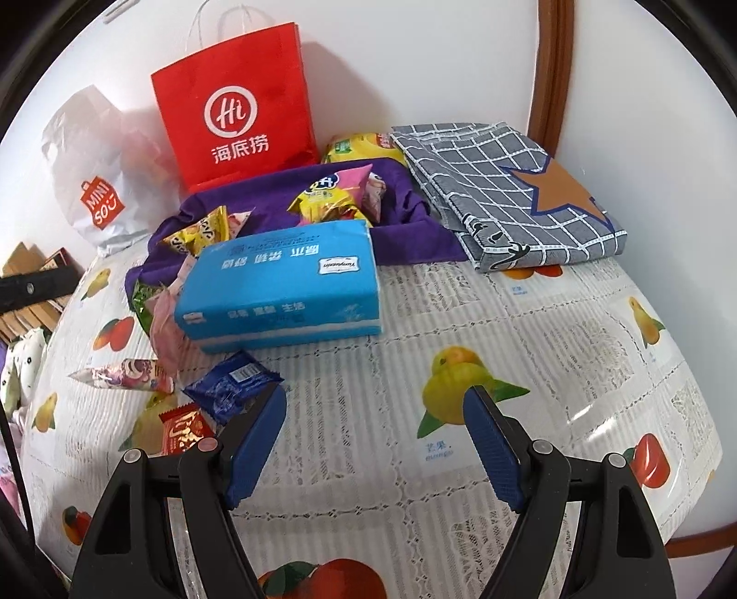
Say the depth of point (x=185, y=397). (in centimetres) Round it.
Roughly 19 centimetres.
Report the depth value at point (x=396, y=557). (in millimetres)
Roughly 118 millimetres.
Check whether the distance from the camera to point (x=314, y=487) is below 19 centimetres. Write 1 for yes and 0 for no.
1
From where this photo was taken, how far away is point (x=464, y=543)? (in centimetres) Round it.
Roughly 12 centimetres.
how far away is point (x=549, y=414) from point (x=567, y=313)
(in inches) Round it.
Roughly 4 inches.
